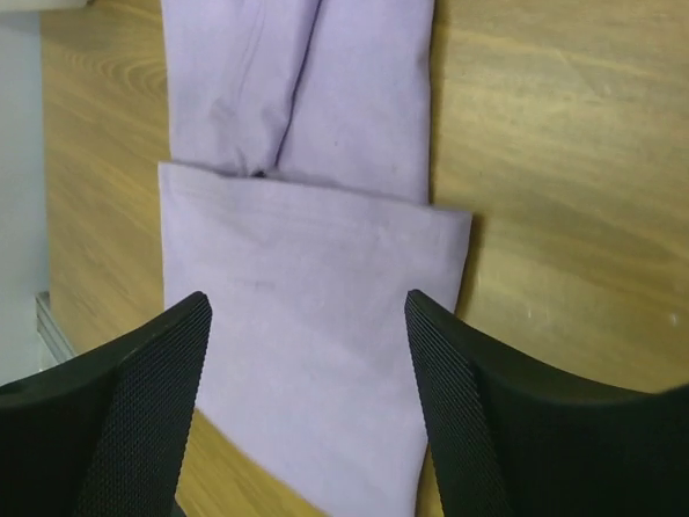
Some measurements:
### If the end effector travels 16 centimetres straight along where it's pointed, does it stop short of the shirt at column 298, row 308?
No.

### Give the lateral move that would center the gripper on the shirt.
0.9 centimetres left.

